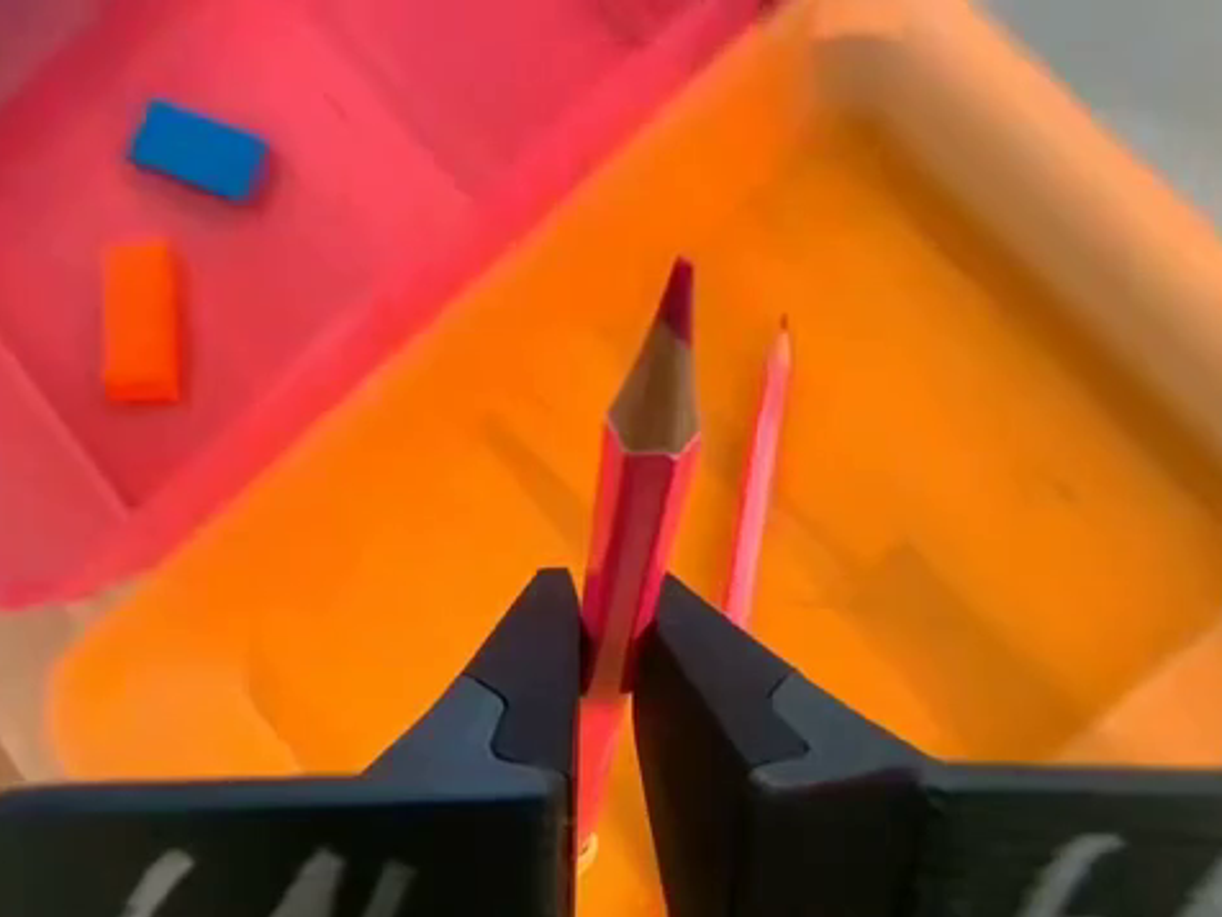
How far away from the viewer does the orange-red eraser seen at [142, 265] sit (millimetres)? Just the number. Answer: 262
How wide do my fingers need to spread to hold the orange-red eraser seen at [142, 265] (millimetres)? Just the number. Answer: 25
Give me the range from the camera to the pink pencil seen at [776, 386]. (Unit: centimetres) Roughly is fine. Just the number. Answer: 23
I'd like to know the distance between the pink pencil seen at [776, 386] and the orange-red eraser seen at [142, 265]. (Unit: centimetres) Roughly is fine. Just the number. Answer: 20
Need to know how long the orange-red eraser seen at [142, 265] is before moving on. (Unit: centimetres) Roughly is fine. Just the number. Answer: 5
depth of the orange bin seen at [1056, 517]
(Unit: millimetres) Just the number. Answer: 220
